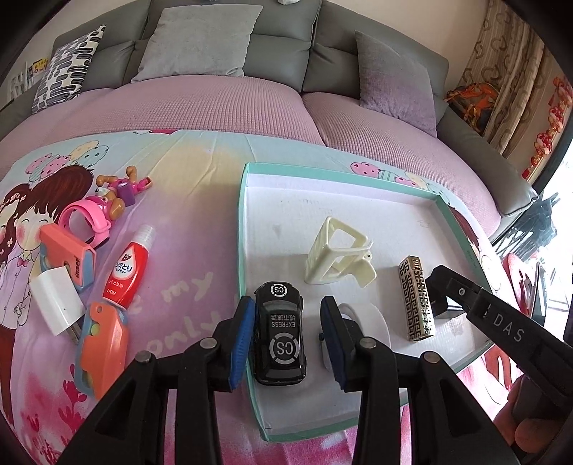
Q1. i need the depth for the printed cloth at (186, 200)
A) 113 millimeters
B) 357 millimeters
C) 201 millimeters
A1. C)

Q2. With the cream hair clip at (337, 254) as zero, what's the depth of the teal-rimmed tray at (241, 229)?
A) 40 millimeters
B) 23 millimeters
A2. B)

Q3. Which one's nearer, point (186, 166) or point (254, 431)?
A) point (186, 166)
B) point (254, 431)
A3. B)

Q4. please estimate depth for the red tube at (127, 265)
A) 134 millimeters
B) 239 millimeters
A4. A)

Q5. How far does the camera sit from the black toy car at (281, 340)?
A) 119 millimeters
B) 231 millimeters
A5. A)

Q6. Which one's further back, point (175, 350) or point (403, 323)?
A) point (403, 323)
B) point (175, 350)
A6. A)

